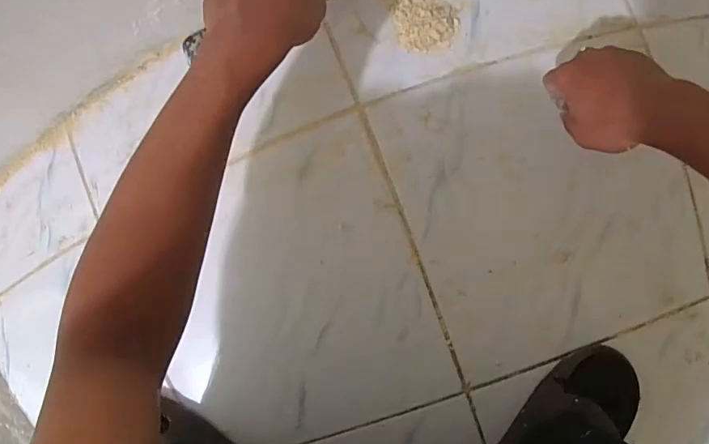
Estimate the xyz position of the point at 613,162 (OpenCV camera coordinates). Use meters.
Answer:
(0.251, -0.068, 0.441)

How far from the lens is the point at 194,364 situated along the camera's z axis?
0.488 m

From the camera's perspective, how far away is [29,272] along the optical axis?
0.496 metres

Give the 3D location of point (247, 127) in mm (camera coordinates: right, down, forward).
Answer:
(-101, -92, 462)

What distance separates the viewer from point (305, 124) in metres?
0.459

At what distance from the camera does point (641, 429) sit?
0.452 m

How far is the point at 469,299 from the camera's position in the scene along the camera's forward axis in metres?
0.463

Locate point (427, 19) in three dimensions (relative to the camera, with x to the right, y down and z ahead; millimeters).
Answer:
(65, -191, 434)

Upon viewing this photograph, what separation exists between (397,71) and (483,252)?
0.188 m

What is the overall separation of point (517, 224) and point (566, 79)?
16.4 centimetres

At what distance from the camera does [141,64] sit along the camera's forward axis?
0.464m

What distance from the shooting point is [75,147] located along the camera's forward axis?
48.0 cm

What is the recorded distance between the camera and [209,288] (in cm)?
47.6

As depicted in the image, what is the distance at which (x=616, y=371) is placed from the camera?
1.428 ft

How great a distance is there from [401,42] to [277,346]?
1.040ft
